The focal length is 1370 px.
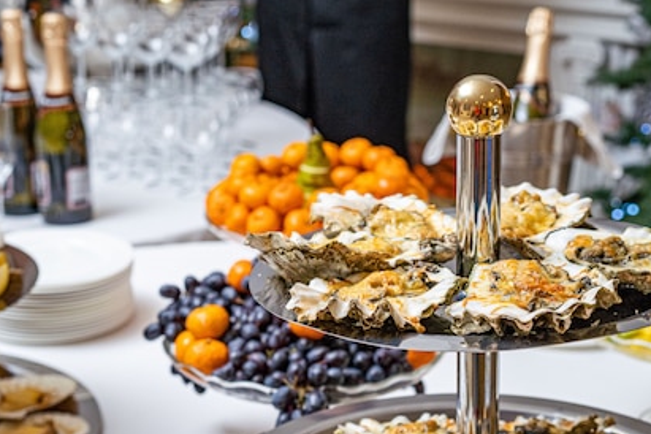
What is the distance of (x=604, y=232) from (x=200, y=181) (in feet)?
4.97

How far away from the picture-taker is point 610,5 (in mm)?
4433

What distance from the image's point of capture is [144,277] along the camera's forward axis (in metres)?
2.08

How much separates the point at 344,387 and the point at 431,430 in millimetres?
290

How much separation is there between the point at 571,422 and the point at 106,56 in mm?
1686

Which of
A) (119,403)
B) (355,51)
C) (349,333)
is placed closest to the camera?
(349,333)

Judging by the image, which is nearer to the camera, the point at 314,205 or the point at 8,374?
the point at 314,205

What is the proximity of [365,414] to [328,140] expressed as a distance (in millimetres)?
2459

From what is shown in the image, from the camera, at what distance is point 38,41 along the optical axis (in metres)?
2.70

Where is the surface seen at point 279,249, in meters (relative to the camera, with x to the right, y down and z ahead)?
(-0.04, 0.02, 1.05)

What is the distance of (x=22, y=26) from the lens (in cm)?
244

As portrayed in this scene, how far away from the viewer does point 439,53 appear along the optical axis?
5.37m

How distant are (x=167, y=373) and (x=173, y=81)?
1.13 metres

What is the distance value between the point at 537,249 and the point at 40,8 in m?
1.76

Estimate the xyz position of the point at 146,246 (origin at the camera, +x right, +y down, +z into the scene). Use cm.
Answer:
(-30, 5, 231)

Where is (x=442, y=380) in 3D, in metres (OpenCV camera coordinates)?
(0.15, 0.20, 1.70)

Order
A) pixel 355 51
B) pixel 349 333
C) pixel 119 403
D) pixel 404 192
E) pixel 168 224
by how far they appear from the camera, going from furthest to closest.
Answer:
pixel 355 51, pixel 168 224, pixel 404 192, pixel 119 403, pixel 349 333

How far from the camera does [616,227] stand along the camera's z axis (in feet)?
4.27

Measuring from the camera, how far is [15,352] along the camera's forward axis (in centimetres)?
184

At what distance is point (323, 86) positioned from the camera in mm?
3776

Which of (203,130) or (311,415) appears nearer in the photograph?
(311,415)

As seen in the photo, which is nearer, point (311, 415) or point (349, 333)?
point (349, 333)

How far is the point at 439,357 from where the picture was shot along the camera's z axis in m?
1.65
